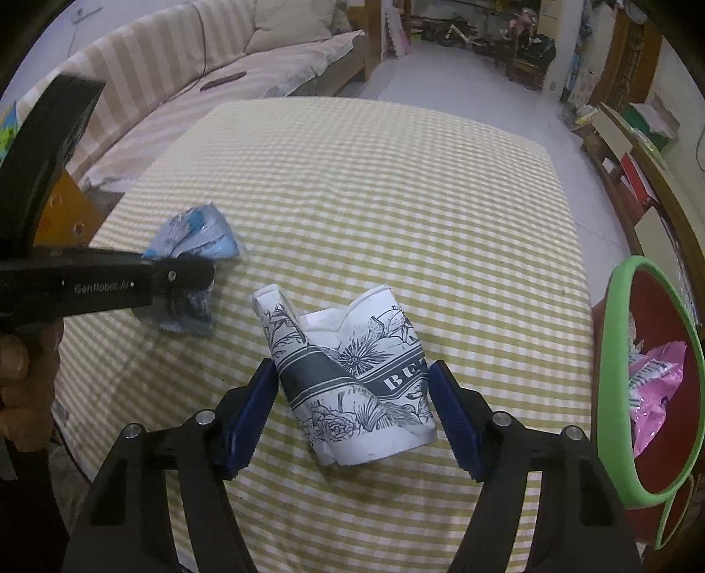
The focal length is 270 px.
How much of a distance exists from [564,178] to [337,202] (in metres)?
1.372

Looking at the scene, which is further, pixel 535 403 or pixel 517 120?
pixel 517 120

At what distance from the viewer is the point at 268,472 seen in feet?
0.409

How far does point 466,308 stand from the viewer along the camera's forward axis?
0.167 metres

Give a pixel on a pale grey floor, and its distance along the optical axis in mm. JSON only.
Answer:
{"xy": [463, 75], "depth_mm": 1614}

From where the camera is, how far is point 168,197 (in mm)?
235

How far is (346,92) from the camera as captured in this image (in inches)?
51.67

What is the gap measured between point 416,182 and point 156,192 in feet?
0.958

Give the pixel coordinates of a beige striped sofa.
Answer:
(185, 62)

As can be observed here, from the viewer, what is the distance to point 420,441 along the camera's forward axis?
8.7 centimetres

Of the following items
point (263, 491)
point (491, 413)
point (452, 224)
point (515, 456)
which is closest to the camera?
point (515, 456)

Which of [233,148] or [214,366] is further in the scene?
[233,148]

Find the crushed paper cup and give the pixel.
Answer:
(353, 375)

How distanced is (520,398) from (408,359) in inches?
3.47

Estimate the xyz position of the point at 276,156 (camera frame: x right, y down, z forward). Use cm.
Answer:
(-8.1, -14.8, 25.0)

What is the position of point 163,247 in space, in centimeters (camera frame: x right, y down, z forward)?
(-12.0, -3.1, 13.8)

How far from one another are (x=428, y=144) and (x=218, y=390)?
0.978ft

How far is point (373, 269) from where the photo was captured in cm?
18.3

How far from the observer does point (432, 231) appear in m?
0.197

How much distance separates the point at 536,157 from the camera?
25.5cm
